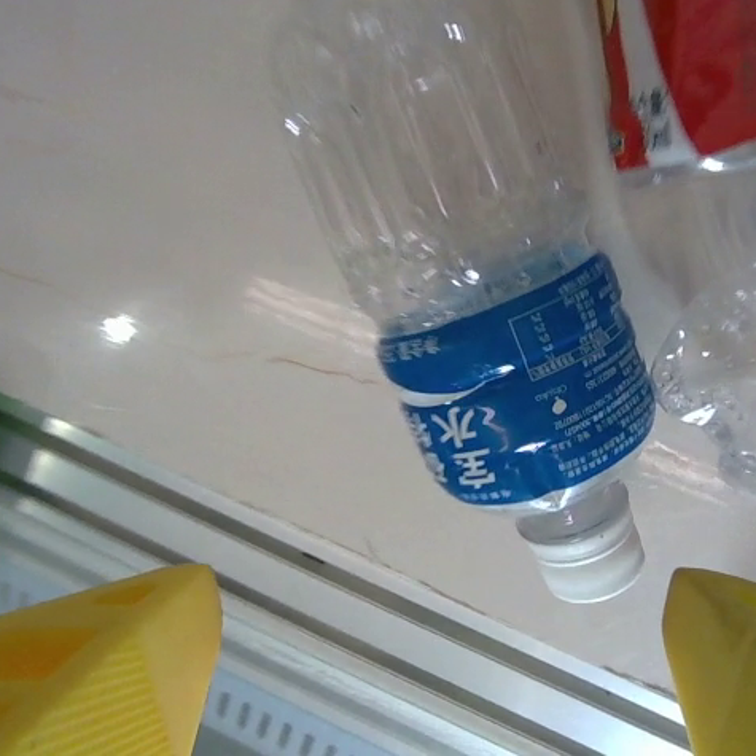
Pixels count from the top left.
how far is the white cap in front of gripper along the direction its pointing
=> Roughly 0.056 meters.
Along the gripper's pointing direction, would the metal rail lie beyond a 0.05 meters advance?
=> Yes.
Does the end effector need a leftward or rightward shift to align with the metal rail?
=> Left.
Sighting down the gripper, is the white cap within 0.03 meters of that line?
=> No.
